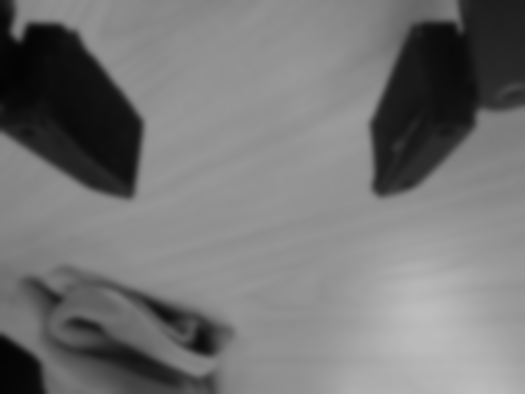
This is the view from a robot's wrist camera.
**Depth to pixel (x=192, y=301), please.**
Somewhere near 29.8 centimetres.

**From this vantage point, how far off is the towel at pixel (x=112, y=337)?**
33.4 centimetres.

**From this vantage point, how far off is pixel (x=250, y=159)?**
The depth is 18.6 centimetres.

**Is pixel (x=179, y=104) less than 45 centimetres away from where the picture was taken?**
yes

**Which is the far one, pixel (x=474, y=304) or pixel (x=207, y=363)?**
Looks like pixel (x=207, y=363).

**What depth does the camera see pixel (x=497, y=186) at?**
Estimated at 14.3 centimetres.

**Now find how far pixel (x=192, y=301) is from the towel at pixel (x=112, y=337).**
Just about 9.7 centimetres.

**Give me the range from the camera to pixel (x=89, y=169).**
Approximately 8.7 centimetres.

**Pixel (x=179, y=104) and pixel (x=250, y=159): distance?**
4.4 centimetres

